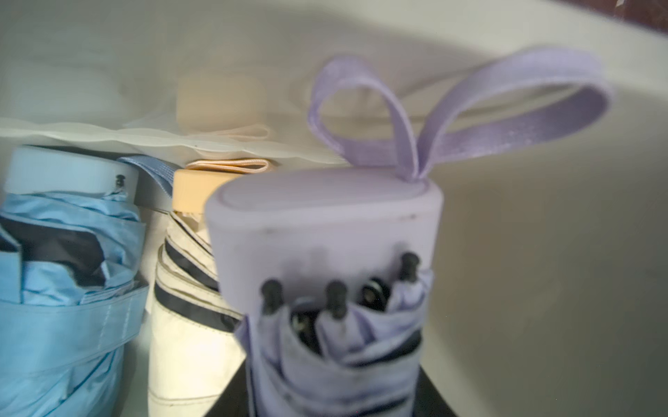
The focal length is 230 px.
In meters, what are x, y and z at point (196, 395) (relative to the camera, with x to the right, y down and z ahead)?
(-0.071, 0.095, 0.126)

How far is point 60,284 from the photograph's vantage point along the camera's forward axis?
0.362 feet

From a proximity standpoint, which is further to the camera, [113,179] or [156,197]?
[156,197]

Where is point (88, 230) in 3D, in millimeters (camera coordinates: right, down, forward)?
(-118, 12, 115)

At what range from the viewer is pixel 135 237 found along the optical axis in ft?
0.442

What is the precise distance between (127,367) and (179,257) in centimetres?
9.2

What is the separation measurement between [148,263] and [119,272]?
0.074 ft

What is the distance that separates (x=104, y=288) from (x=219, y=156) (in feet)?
0.290

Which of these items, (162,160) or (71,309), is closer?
(71,309)

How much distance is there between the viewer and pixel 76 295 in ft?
0.374

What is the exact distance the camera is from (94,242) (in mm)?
118

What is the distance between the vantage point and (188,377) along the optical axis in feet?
0.411

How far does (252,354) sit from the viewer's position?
0.202 ft

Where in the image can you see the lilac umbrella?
[326, 223]

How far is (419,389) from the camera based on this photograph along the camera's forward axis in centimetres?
6.2

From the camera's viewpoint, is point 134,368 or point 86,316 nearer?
point 86,316

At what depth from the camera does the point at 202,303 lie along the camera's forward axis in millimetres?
126
